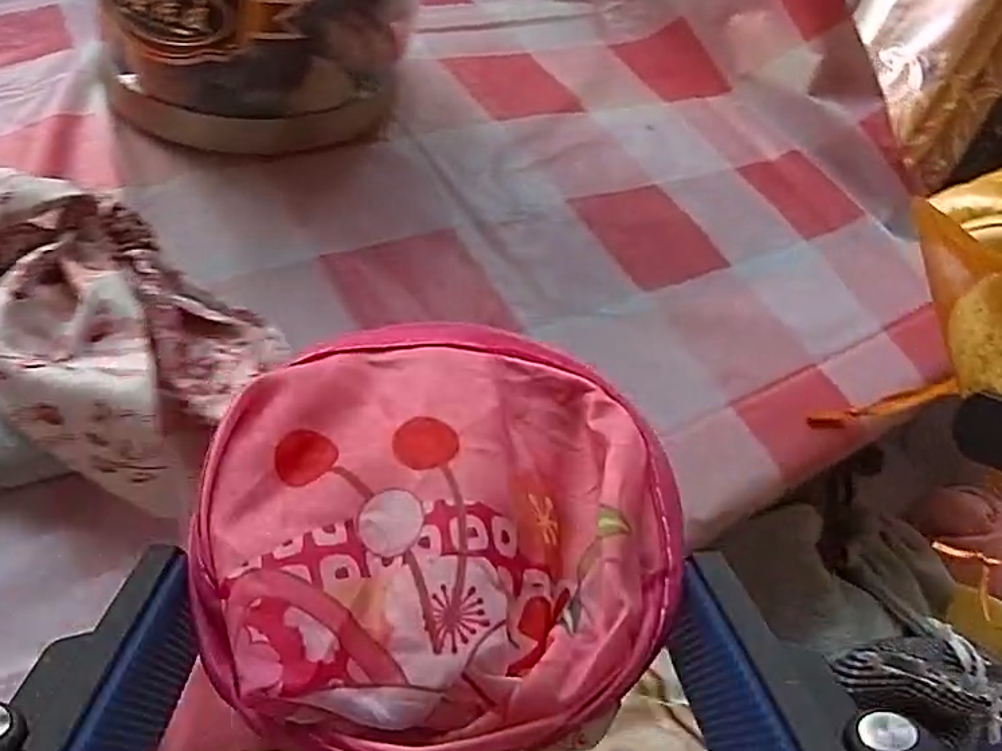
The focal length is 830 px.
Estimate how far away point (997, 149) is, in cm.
147.2
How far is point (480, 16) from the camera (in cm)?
43.6
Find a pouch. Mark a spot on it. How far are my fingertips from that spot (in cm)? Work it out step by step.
Where the fingertips would meet: at (430, 561), depth ≈ 13.1 cm
Pouch: at (434, 547), depth ≈ 10.1 cm
Ahead = object depth - fingertip depth = 10.1 - 13.1 = -3.0 cm
Right of the fingertips ≈ 0.1 cm
Down from the fingertips ≈ -1.0 cm
Straight-line distance = √(ahead² + right² + down²) = √((-3.0)² + 0.1² + (-1.0)²) = 3.2 cm
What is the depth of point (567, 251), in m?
0.321
